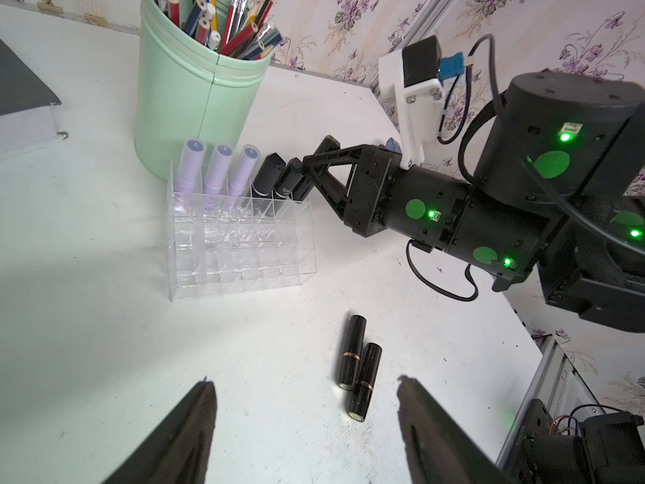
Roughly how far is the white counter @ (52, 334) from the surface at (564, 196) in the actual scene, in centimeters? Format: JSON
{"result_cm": 34.9}
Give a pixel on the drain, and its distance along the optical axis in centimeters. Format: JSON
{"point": null, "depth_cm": null}
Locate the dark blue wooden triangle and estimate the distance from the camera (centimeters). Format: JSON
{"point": null, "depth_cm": null}
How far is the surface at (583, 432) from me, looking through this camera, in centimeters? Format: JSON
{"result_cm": 37.2}
